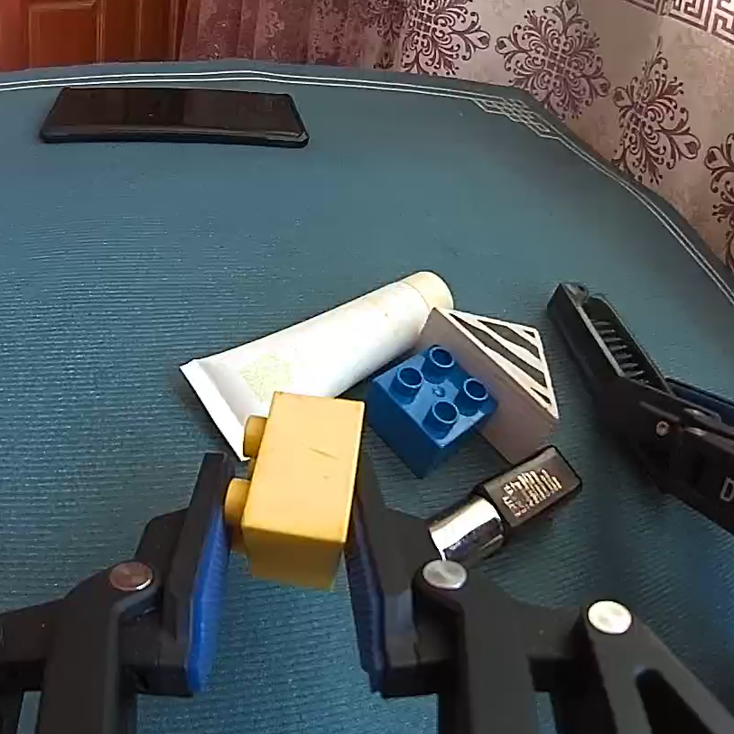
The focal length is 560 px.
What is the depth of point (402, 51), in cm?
56.0
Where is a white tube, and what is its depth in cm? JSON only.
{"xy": [331, 352], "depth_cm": 17.9}
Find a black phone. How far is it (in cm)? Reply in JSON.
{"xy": [173, 117], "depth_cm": 32.1}
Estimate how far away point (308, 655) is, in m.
0.124
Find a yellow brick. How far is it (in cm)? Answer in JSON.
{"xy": [302, 478], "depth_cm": 10.1}
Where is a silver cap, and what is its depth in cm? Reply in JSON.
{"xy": [469, 530], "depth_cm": 13.9}
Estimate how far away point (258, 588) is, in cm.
13.7
